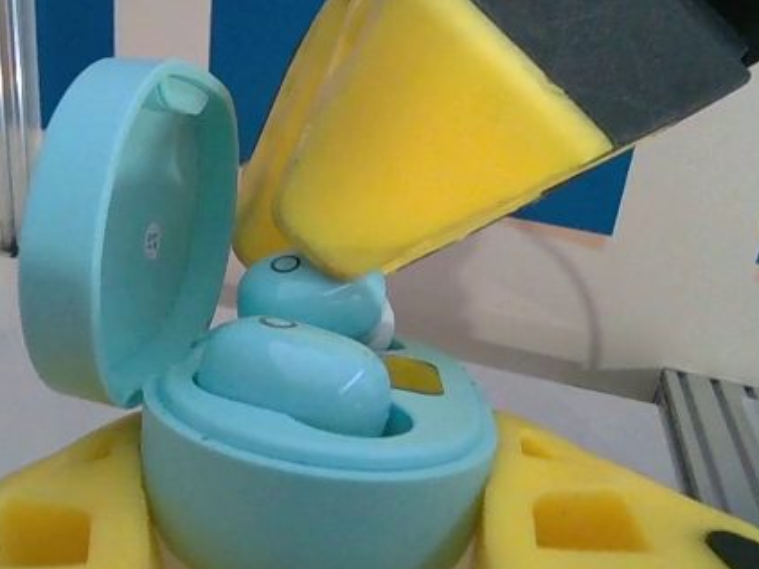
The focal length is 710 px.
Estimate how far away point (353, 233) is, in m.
0.089
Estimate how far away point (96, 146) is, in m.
0.081
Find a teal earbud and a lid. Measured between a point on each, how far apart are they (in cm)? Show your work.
Teal earbud: pixel (303, 371), depth ≈ 7.3 cm
Lid: pixel (123, 245), depth ≈ 9.8 cm
Difference across the image ≈ 2.8 cm
Depth difference = 9.8 - 7.3 = 2.5 cm
Straight-line distance = √(difference across the image² + depth difference²) = √(2.8² + 2.5²) = 3.8 cm
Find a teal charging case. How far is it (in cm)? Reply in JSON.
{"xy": [295, 515], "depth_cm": 6.5}
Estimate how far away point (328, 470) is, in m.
0.065
